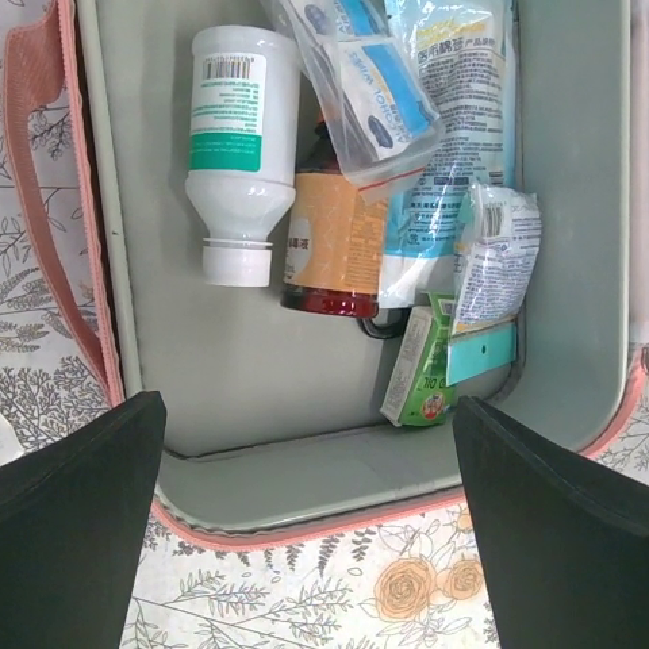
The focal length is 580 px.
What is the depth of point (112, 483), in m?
0.112
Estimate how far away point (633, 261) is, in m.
0.259
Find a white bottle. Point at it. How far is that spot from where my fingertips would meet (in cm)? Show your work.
Where the fingertips would meet: at (311, 404), depth ≈ 14.9 cm
White bottle: at (246, 60), depth ≈ 22.1 cm
Forward = object depth - fingertip depth = 22.1 - 14.9 = 7.2 cm
Right of the fingertips ≈ -2.6 cm
Down from the fingertips ≈ -12.2 cm
Distance = √(forward² + right² + down²) = √(7.2² + (-2.6)² + (-12.2)²) = 14.4 cm
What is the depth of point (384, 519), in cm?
22.7
